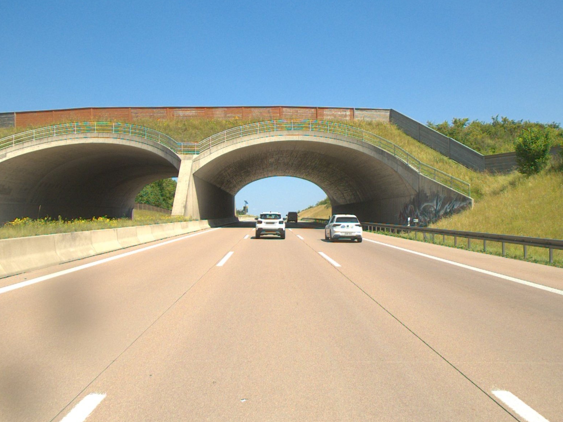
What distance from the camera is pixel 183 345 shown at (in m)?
6.81

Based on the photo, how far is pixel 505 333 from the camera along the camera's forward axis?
25.0 ft

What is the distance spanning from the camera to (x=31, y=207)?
6874 cm

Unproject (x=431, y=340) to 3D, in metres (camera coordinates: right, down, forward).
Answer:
(1.85, 1.52, 7.18)

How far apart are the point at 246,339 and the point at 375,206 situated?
216ft

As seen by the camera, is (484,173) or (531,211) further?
(484,173)

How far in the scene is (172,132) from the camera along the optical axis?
60164mm

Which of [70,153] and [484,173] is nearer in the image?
[484,173]

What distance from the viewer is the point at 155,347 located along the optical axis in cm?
660

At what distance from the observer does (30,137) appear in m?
58.2

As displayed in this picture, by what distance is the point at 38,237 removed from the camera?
622 inches

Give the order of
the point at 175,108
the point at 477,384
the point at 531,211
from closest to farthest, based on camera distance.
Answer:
1. the point at 477,384
2. the point at 531,211
3. the point at 175,108

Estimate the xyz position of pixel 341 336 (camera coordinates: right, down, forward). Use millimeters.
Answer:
(749, 1506, 7312)

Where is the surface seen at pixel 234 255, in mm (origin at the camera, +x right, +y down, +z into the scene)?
(-1695, 1527, 20951)

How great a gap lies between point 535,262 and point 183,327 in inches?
584

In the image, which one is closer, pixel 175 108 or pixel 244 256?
pixel 244 256

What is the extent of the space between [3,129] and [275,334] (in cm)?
6251

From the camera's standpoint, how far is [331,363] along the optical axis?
601 centimetres

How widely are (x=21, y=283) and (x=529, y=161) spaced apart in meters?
39.0

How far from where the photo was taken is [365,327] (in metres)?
7.95

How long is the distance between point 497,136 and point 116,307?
57418 millimetres

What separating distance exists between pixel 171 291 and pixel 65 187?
70.3 metres

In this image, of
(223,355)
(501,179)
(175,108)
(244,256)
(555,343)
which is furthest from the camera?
(175,108)
